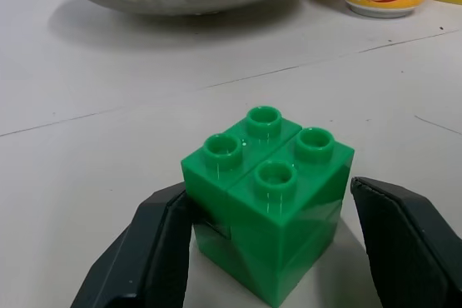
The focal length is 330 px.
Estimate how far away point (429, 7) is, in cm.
26.9
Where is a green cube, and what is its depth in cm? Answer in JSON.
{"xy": [266, 210], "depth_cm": 7.4}
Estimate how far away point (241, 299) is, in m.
0.098
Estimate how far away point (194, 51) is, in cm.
22.4
